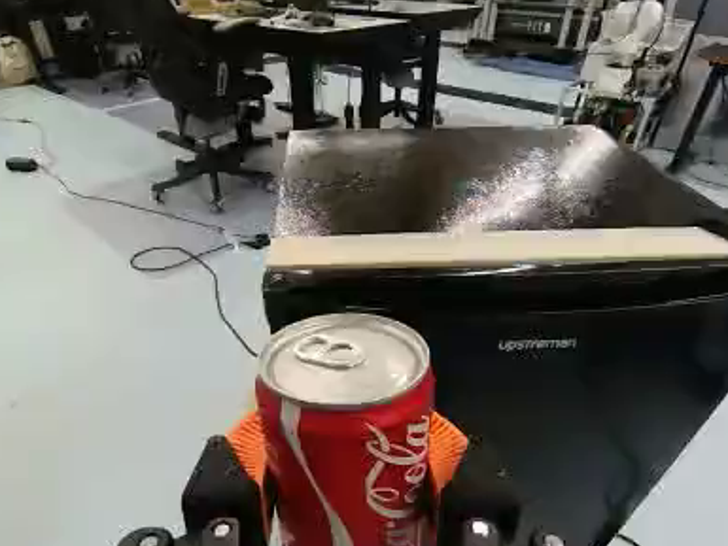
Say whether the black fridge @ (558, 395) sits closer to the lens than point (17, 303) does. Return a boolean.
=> True
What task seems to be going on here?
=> A gripper is holding a soda can near a small fridge, perhaps to put it away or after taking it out.
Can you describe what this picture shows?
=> A gripper with orange pads holds a red Coca-Cola can in front of a black mini fridge, with desks, an office chair and cables on a pale floor behind.
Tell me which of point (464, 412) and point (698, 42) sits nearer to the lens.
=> Point (464, 412)
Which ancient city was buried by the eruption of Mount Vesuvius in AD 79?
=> Pompeii was buried by that eruption.
